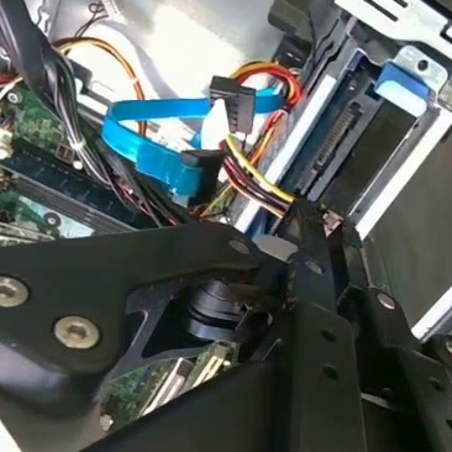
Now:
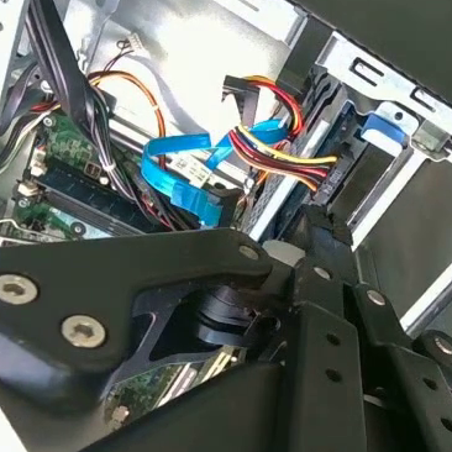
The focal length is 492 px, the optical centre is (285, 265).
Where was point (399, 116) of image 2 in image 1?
[423, 66]
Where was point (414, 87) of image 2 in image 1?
[445, 21]
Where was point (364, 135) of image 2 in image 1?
[379, 90]
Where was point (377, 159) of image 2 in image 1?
[394, 121]
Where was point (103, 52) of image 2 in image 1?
[71, 15]
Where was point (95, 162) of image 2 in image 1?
[67, 143]
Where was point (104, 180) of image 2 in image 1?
[78, 165]
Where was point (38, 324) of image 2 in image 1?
on the gripper
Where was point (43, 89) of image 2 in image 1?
[3, 57]
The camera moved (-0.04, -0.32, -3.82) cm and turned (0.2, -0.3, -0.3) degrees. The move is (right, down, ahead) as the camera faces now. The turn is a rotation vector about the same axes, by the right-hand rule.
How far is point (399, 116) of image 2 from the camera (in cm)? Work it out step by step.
Same point in image 1: (423, 66)
Lens distortion: small
Corrected for the turn = (423, 66) rotated by (-0.2, 0.3, 0.3) degrees = (427, 68)
Parallax in y = 68 - 116 = -48 px
Pixels from centre = 68 - 265 = -197 px
Depth = (focal length * move down - pixels from centre * move ahead) / parallax = (492 * (-0.32) - (-197) * (-3.82)) / (-48) = (-157.44 - 752.54) / (-48) = -909.98 / (-48) = 19.0 cm
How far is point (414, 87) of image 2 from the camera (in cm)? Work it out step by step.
Same point in image 1: (445, 21)
Lens distortion: small
Corrected for the turn = (445, 21) rotated by (-0.2, 0.3, 0.3) degrees = (449, 24)
Parallax in y = 24 - 87 = -63 px
Pixels from centre = 24 - 265 = -241 px
Depth = (focal length * move down - pixels from centre * move ahead) / parallax = (492 * (-0.32) - (-241) * (-3.82)) / (-63) = (-157.44 - 920.62) / (-63) = -1078.06 / (-63) = 17.1 cm
